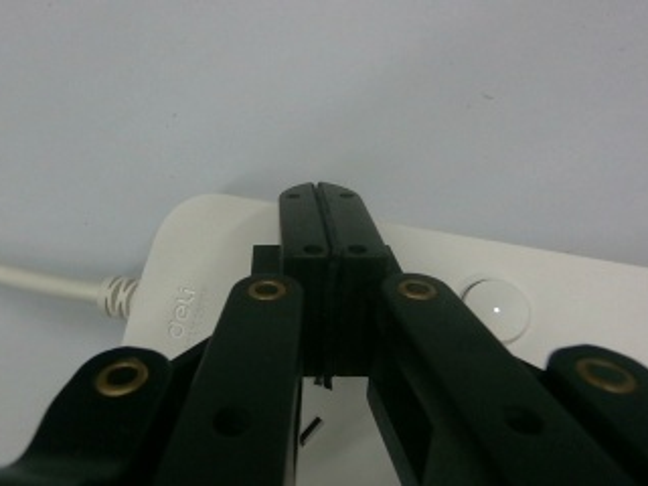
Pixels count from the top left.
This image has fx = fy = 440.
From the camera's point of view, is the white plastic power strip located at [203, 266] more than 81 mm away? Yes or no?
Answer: Yes
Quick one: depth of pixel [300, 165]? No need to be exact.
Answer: Roughly 152 mm
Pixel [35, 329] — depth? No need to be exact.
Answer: Roughly 144 mm
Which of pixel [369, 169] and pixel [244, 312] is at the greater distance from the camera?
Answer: Pixel [369, 169]
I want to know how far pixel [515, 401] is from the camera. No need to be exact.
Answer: Roughly 55 mm
